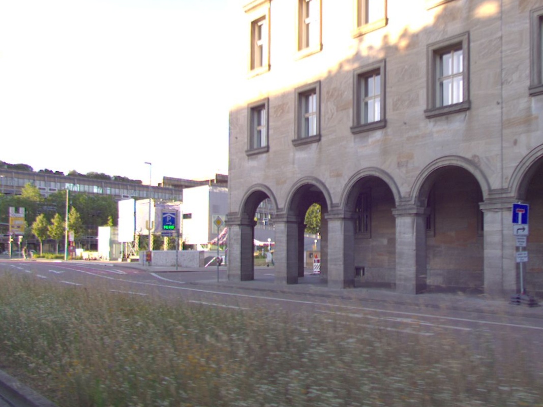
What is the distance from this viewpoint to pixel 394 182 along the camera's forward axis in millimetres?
18659

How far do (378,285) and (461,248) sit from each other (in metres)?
4.52

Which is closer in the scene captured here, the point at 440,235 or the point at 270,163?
the point at 440,235

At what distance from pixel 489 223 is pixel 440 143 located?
4310 millimetres

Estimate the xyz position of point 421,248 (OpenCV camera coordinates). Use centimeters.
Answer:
(546, 158, 1789)

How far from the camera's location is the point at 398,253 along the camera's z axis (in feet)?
73.6

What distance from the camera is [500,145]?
609 inches

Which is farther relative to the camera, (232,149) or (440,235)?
(232,149)

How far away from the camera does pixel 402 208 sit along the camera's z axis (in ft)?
59.9

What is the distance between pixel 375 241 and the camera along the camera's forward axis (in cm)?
2358

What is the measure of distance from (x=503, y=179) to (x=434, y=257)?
6480 mm

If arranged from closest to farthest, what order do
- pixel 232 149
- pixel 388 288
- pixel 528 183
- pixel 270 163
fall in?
1. pixel 528 183
2. pixel 388 288
3. pixel 270 163
4. pixel 232 149

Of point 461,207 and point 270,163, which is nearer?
point 461,207

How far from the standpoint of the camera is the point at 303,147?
22.8m

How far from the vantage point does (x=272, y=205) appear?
24.3 m

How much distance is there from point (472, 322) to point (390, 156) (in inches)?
328

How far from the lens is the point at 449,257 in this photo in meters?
20.4

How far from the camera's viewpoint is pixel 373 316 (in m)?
13.4

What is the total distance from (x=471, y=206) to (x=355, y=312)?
833 centimetres

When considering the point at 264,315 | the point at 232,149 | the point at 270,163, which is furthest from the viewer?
the point at 232,149

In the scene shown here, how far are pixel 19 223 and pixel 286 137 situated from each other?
7420 centimetres

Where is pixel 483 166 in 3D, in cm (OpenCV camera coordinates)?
(692, -120, 1585)

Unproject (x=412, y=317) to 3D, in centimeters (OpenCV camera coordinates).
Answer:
(376, 295, 1302)
